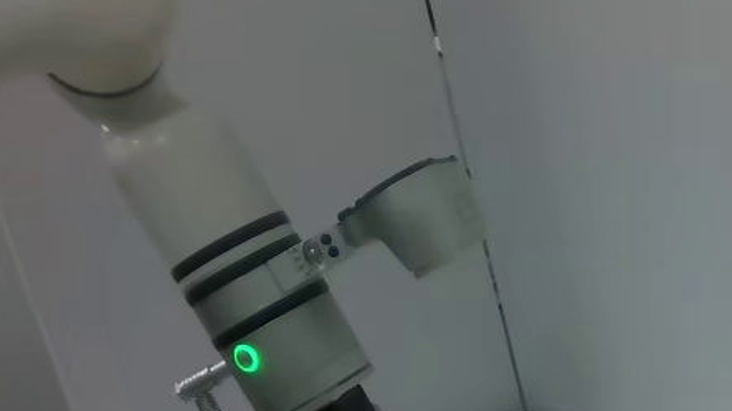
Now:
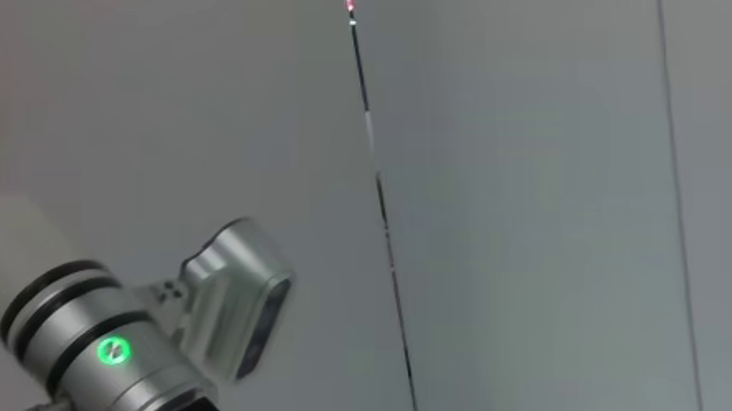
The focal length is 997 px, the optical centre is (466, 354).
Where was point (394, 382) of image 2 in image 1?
[483, 309]
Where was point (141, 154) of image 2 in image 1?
[216, 101]
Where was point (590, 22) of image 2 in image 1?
out of view
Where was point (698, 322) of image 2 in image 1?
out of view
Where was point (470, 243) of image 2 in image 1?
[550, 160]
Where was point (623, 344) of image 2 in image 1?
[718, 248]
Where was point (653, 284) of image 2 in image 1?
out of view
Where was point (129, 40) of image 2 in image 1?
out of view
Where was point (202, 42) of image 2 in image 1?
out of view
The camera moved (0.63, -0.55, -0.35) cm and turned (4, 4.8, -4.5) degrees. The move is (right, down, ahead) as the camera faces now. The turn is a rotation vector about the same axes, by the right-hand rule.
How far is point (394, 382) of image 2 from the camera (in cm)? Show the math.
Match in image 1: (483, 309)
Lens distortion: small
Without the rotation = (483, 309) rotated by (-4, -4.8, 4.5) degrees = (400, 377)
Shift in x = 400 - 394 = 6 px, too small to triangulate
Depth ≈ 97.9 cm
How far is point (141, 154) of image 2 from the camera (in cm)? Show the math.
Match in image 1: (216, 101)
Lens distortion: small
Without the rotation = (216, 101) rotated by (-4, -4.8, 4.5) degrees = (148, 147)
Shift in x = 148 - 141 = 7 px, too small to triangulate
Depth ≈ 84.6 cm
